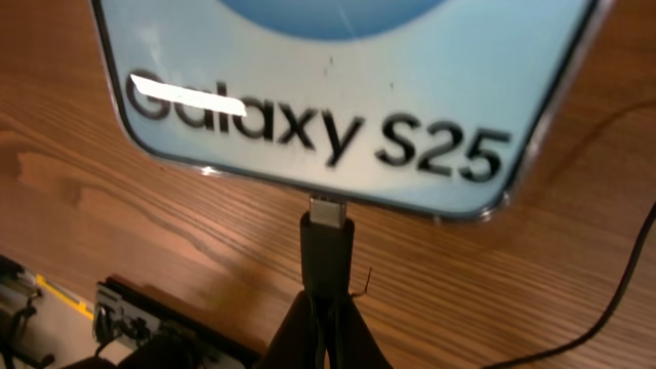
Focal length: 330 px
<question>The spot at (59,71) — depth?
1) 0.432 m 2) 0.731 m 3) 0.255 m</question>
<answer>1)</answer>
<question>Which is nearest the camera out of the spot at (501,261) and the spot at (350,169)?
1) the spot at (350,169) 2) the spot at (501,261)</question>
<answer>1)</answer>
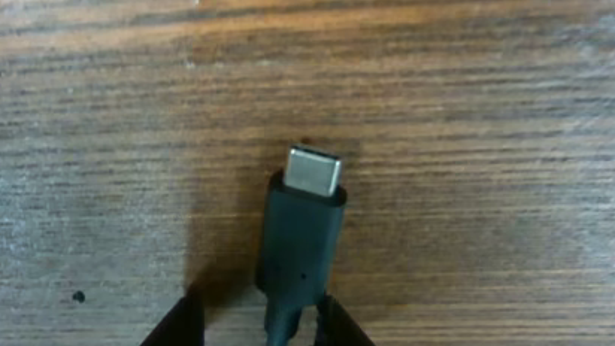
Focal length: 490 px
<question>The spot at (0,221) — depth?
1) 0.059 m 2) 0.084 m</question>
<answer>2)</answer>
<question>Which is nearest the camera out of the spot at (315,315) and the spot at (562,14)?
1) the spot at (315,315) 2) the spot at (562,14)</question>
<answer>2)</answer>
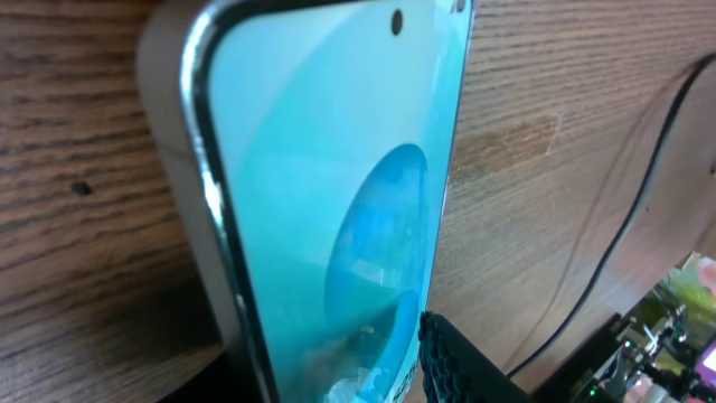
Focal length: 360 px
<question>The spot at (107,311) — depth?
1) 0.069 m 2) 0.187 m 3) 0.114 m 4) 0.042 m</question>
<answer>1)</answer>
<question>Which is nearest the camera out of the spot at (558,21) and the spot at (182,236)?
1) the spot at (182,236) 2) the spot at (558,21)</question>
<answer>1)</answer>
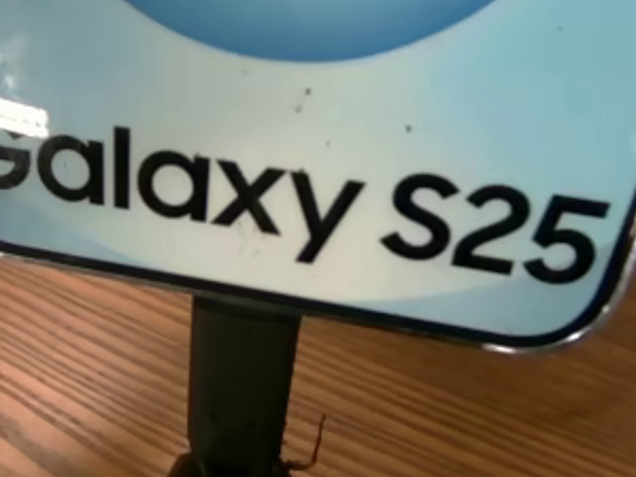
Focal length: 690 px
<question>The spot at (464,194) — depth?
1) 0.123 m 2) 0.066 m</question>
<answer>2)</answer>
<question>Which is nearest the camera out of the spot at (598,450) and the spot at (326,47)?
1) the spot at (326,47) 2) the spot at (598,450)</question>
<answer>1)</answer>
